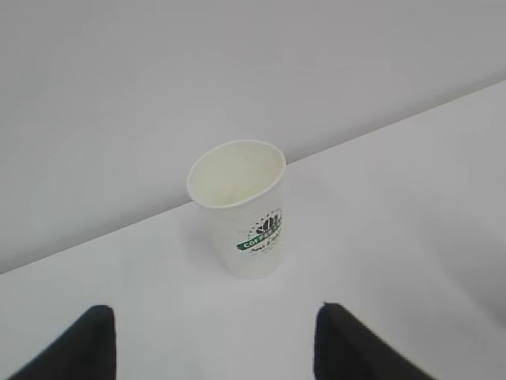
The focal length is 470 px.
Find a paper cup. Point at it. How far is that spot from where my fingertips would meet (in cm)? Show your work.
Where the fingertips would meet: pixel (214, 340), depth ≈ 12.0 cm
Paper cup: pixel (234, 183), depth ≈ 45.8 cm
Forward = object depth - fingertip depth = 45.8 - 12.0 = 33.8 cm
Right of the fingertips ≈ 2.6 cm
Down from the fingertips ≈ -6.3 cm
Straight-line distance = √(forward² + right² + down²) = √(33.8² + 2.6² + (-6.3)²) = 34.5 cm
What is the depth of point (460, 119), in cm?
57.0
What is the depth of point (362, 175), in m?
0.536
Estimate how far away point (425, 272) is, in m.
0.429
